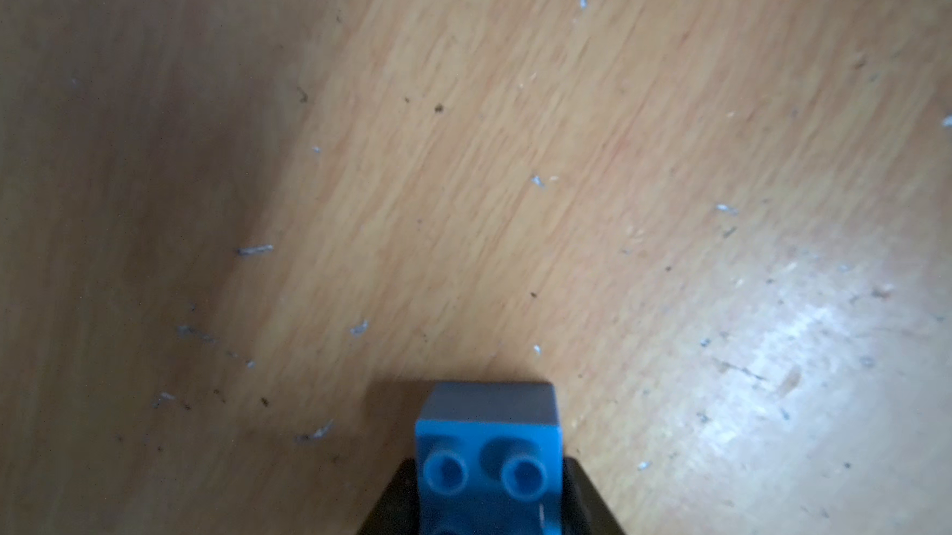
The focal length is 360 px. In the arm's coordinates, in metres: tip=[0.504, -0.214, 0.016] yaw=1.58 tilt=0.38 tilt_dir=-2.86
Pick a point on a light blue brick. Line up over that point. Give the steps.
Light blue brick: pixel (489, 413)
Where the gripper would land: (481, 474)
Gap right in the image ~ 0.003 m
Gap up in the image ~ 0.023 m
Image right, in the arm's axes = (cos(yaw), sin(yaw)) = (cos(1.58), sin(1.58)) = (-0.009, 1.000)
Image up, in the arm's axes = (-sin(yaw), cos(yaw)) = (-1.000, -0.009)
Move = gap right * image right + gap up * image up = 0.003 * (-0.009, 1.000) + 0.023 * (-1.000, -0.009) = (-0.023, 0.003) m
New position = tip + move = (0.504, -0.214) + (-0.023, 0.003) = (0.481, -0.211) m
Distance to move = sqrt((-0.023)**2 + 0.003**2) = 0.023 m
Lined up to begin with (within 0.02 m)? 0.023 >= 0.02, so no
